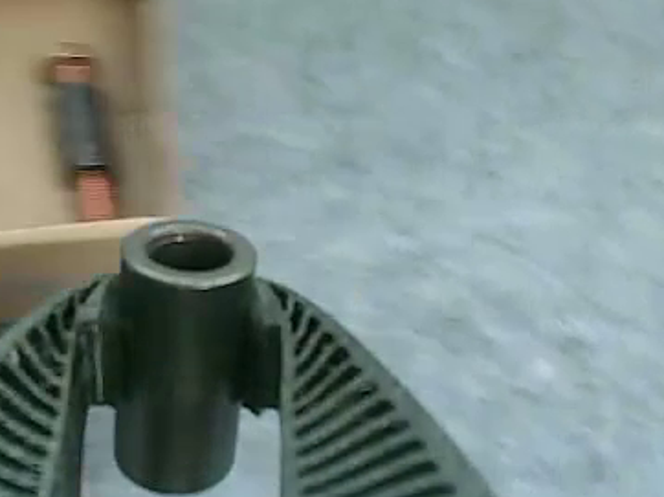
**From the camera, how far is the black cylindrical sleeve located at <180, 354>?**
About 11.0 centimeters

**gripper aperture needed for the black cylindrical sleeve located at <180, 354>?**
About 1.7 centimeters

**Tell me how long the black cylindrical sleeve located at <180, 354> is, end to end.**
About 3.8 centimeters

